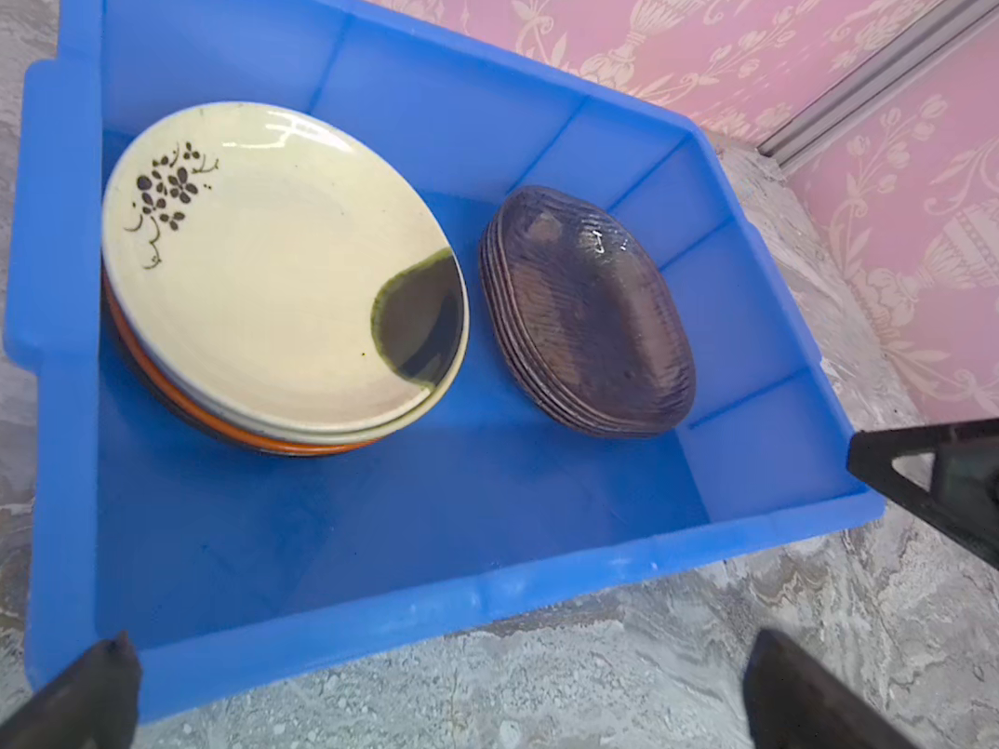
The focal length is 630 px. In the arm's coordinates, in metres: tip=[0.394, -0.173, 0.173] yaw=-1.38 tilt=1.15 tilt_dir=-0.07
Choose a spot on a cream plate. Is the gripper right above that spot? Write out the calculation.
Cream plate: pixel (284, 274)
Spot straight below the gripper: (188, 733)
Error right in the image: about -0.001 m
Error up in the image: about 0.159 m
Image right, in the arm's axes = (cos(yaw), sin(yaw)) = (cos(-1.38), sin(-1.38)) = (0.190, -0.982)
Image up, in the arm's axes = (-sin(yaw), cos(yaw)) = (0.982, 0.190)
Move = error right * image right + error up * image up = -0.001 * (0.190, -0.982) + 0.159 * (0.982, 0.190) = (0.156, 0.031) m
New position = tip + move = (0.394, -0.173) + (0.156, 0.031) = (0.550, -0.142) m
Distance to move = sqrt(0.156^2 + 0.031^2) = 0.159 m
Lined up (within 0.02 m)? 0.159 >= 0.02, so no
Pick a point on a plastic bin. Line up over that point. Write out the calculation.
Plastic bin: pixel (265, 568)
Spot straight below the gripper: (188, 733)
Error right in the image: about 0.016 m
Error up in the image: about 0.050 m
Image right, in the arm's axes = (cos(yaw), sin(yaw)) = (cos(-1.38), sin(-1.38)) = (0.190, -0.982)
Image up, in the arm's axes = (-sin(yaw), cos(yaw)) = (0.982, 0.190)
Move = error right * image right + error up * image up = 0.016 * (0.190, -0.982) + 0.050 * (0.982, 0.190) = (0.052, -0.006) m
New position = tip + move = (0.394, -0.173) + (0.052, -0.006) = (0.446, -0.179) m
Distance to move = sqrt(0.052^2 + (-0.006)^2) = 0.052 m
Lined up before the move (within 0.02 m)? 0.052 >= 0.02, so no
